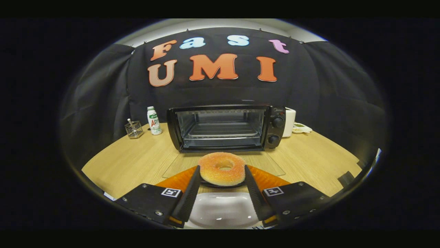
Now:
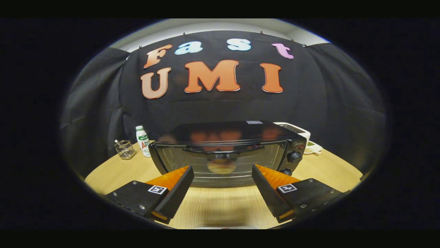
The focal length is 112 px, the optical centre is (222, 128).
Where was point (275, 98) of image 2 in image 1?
[269, 86]
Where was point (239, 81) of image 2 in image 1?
[238, 71]
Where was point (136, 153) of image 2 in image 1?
[144, 133]
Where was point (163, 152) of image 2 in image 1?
[177, 117]
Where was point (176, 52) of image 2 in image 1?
[181, 46]
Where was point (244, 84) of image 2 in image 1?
[241, 74]
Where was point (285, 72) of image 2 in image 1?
[280, 64]
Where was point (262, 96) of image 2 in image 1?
[258, 84]
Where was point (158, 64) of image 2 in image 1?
[164, 57]
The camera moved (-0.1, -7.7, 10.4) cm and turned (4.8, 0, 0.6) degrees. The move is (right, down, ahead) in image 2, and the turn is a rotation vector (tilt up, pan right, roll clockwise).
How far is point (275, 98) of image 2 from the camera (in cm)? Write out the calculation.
Same point in image 1: (269, 86)
Lens distortion: too large to triangulate
Estimated depth ≈ 77.0 cm
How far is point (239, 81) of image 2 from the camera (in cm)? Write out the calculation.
Same point in image 1: (238, 71)
Lens distortion: too large to triangulate
Estimated depth ≈ 74.8 cm
